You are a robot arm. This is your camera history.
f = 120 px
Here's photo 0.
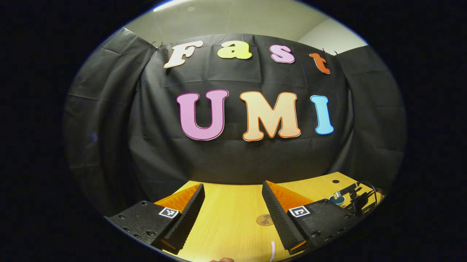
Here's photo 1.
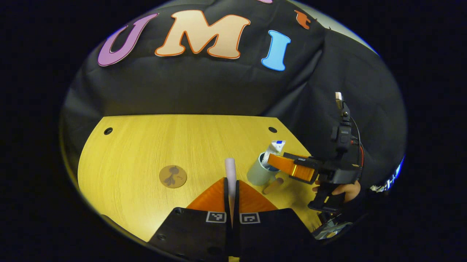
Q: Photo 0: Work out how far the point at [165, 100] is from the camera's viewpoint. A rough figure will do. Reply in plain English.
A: Depth: 61 cm.
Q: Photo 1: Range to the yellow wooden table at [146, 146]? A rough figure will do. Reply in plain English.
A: I'd estimate 35 cm.
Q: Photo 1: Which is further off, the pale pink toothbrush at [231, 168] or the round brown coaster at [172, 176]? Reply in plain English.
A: Probably the round brown coaster.
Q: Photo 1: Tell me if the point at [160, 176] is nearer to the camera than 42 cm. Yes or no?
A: Yes.
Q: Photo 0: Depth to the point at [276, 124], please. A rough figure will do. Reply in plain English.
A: 63 cm from the camera.
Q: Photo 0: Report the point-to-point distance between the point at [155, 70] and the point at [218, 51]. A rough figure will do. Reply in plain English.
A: Estimated: 49 cm.
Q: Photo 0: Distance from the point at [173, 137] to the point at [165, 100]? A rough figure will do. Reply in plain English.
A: About 27 cm apart.
